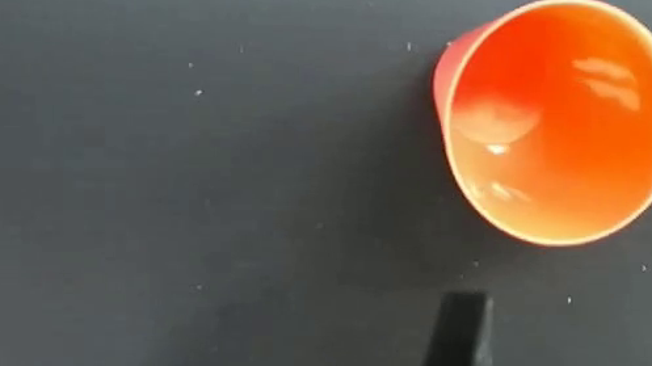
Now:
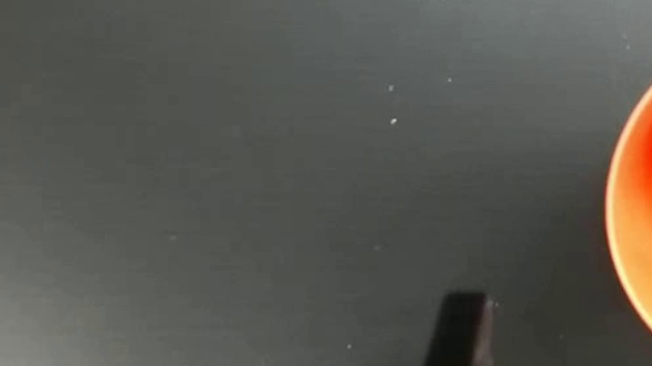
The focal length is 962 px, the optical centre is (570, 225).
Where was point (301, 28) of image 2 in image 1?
[96, 25]
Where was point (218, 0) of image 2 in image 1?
[8, 11]
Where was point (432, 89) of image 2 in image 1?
[229, 61]
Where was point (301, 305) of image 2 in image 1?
[148, 262]
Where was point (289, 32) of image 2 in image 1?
[85, 30]
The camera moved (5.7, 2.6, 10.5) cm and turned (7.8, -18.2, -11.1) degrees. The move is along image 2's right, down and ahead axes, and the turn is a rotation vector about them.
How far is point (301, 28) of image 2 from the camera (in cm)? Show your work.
Match in image 1: (96, 25)
Lens distortion: small
Corrected for the turn = (96, 25) rotated by (-7.8, 18.2, 11.1) degrees = (468, 121)
Parallax in x = 468 - 301 = 167 px
Pixels from centre = 468 - 570 = -102 px
Depth = (focal length * move right - pixels from centre * move ahead) / parallax = (962 * 5.7 - (-102) * 10.5) / 167 = (5483.4 - (-1071)) / 167 = 6554.4 / 167 = 39.2 cm
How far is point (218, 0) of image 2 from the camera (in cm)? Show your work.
Match in image 1: (8, 11)
Lens distortion: small
Corrected for the turn = (8, 11) rotated by (-7.8, 18.2, 11.1) degrees = (402, 99)
Parallax in x = 402 - 218 = 184 px
Pixels from centre = 402 - 570 = -168 px
Depth = (focal length * move right - pixels from centre * move ahead) / parallax = (962 * 5.7 - (-168) * 10.5) / 184 = (5483.4 - (-1764)) / 184 = 7247.4 / 184 = 39.4 cm
